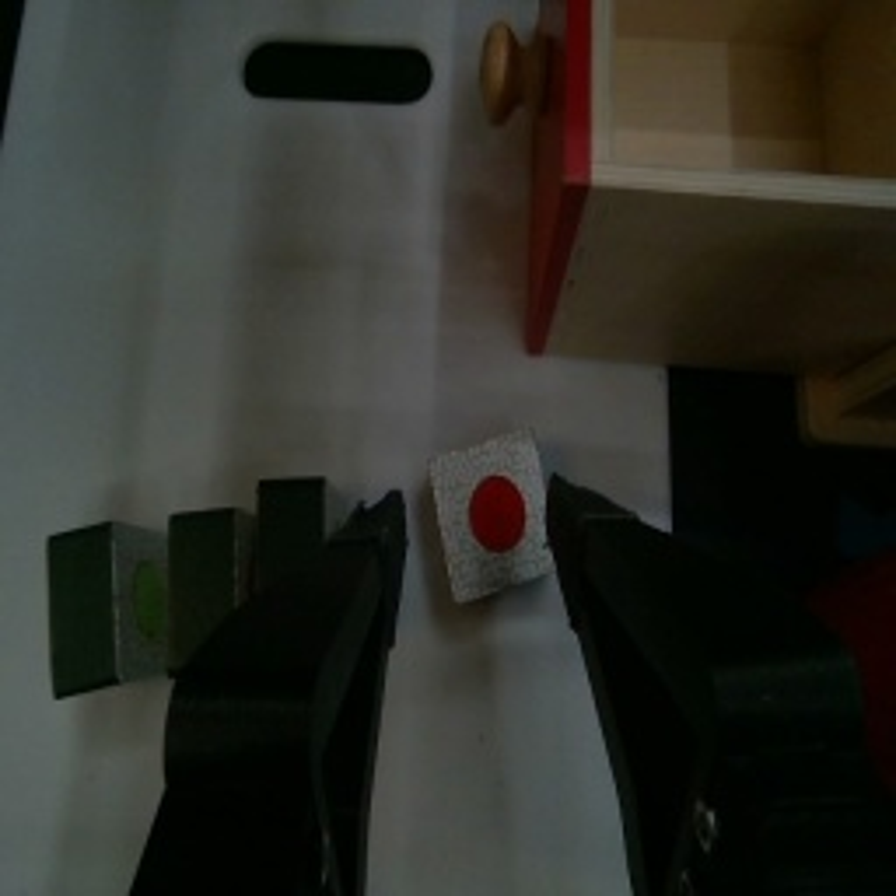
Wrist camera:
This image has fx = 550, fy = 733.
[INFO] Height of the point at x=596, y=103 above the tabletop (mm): 89
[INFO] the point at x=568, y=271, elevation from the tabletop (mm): 56
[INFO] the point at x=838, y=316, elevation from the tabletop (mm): 46
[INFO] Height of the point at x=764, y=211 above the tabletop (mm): 85
